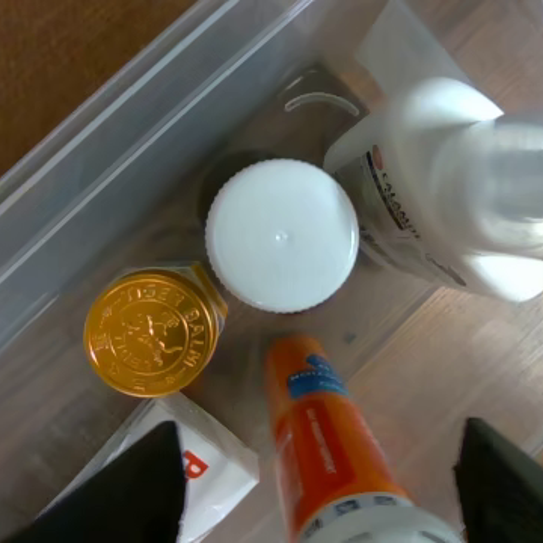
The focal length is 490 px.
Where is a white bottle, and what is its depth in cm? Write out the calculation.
Pixel: (395, 163)
Edges: (394, 98), (484, 293)
Size in pixels = √((484 - 394)² + (293 - 98)²) = 215 px
True size ≈ 5.4 cm
Depth = focal length × true size / size in pixels = 490 × 5.4 / 215 = 12.3 cm
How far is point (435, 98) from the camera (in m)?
0.113
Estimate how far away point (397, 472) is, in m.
0.230
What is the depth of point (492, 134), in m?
0.100
